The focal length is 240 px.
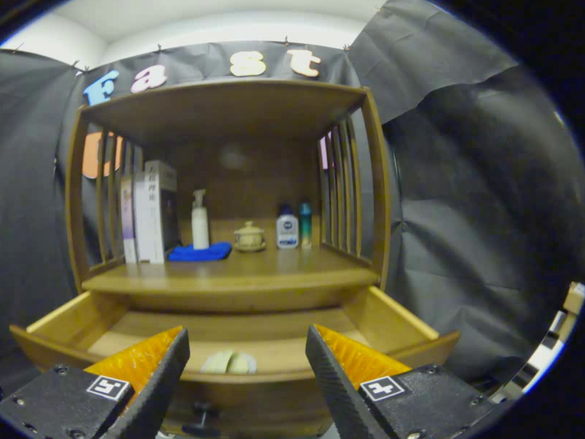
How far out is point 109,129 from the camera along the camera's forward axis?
1.295 ft

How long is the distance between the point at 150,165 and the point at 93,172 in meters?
0.76

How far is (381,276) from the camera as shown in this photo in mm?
376

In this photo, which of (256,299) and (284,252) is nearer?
(256,299)

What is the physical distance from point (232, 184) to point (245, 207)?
0.284ft

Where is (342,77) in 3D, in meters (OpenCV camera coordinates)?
(0.322, -0.919, 1.093)

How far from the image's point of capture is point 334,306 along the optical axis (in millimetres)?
494

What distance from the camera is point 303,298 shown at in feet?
1.57

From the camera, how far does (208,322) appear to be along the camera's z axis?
16.10 inches

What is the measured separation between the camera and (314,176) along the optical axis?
2.362 feet

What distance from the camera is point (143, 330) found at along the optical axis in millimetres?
338

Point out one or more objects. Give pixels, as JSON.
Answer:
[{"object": "drawer", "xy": [58, 325]}]

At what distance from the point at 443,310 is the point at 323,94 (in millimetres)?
877

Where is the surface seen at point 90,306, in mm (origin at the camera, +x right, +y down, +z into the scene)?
(-351, 170, 278)

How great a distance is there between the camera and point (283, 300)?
0.47 m

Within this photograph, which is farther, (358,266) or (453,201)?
(453,201)

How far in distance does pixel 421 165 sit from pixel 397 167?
145mm
